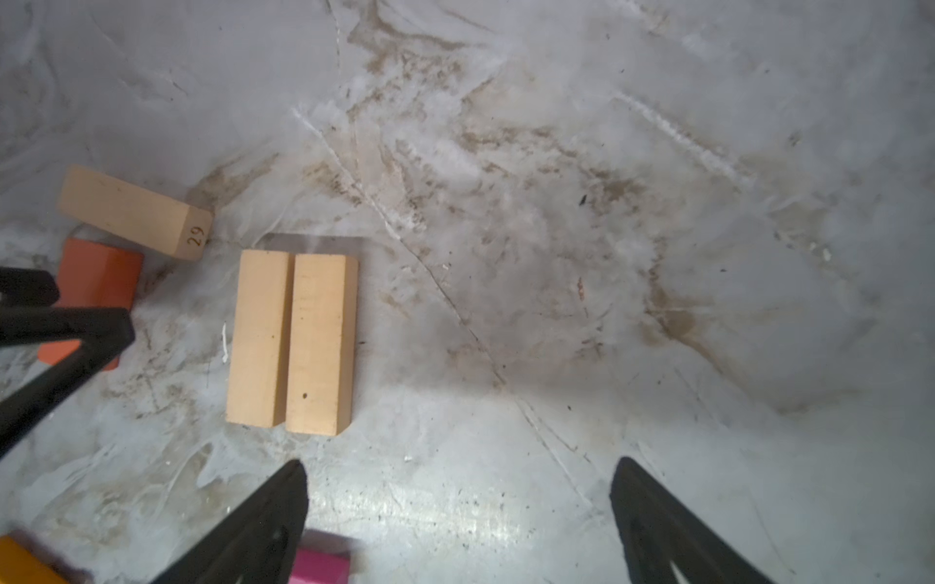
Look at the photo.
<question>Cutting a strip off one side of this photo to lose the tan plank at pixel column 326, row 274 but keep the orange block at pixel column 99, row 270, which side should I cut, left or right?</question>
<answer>right</answer>
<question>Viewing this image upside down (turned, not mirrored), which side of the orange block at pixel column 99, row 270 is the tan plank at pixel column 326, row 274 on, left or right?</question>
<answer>left</answer>
